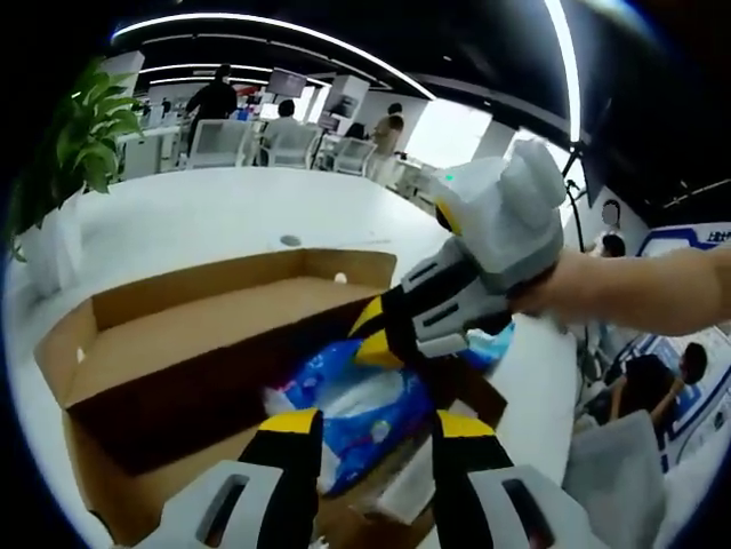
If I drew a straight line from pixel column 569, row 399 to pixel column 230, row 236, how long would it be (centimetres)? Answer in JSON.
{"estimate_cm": 72.9}
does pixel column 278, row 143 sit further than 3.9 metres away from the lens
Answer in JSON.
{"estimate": false}
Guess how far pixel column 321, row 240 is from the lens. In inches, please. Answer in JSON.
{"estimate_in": 17.8}
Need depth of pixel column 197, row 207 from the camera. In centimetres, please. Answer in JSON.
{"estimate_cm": 38.9}
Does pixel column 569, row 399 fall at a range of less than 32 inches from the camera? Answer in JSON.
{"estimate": true}
